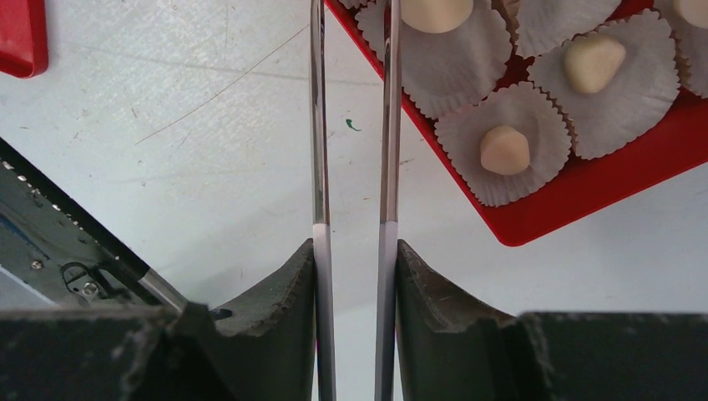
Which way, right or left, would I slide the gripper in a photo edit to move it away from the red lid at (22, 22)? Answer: right
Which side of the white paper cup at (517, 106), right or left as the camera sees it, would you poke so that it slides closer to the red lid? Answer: right
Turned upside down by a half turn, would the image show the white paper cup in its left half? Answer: yes
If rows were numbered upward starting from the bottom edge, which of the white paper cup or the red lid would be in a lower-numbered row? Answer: the white paper cup
